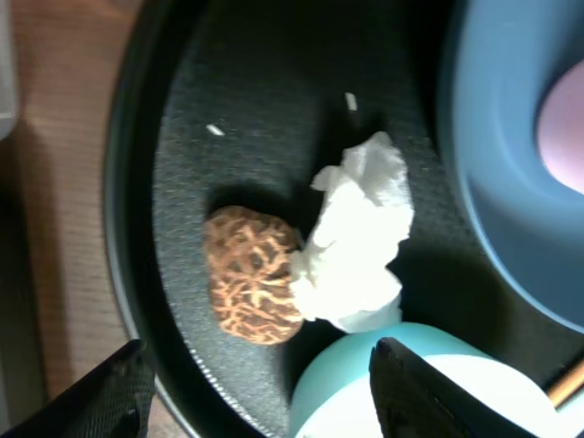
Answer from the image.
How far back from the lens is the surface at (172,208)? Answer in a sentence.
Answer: The camera sees the surface at (172,208) at a depth of 16.5cm.
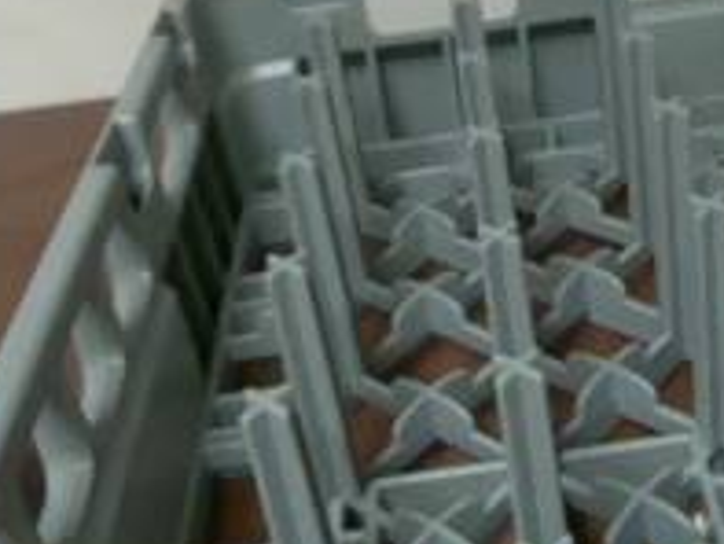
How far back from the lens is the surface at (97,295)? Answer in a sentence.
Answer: The camera sees the surface at (97,295) at a depth of 31.8cm.
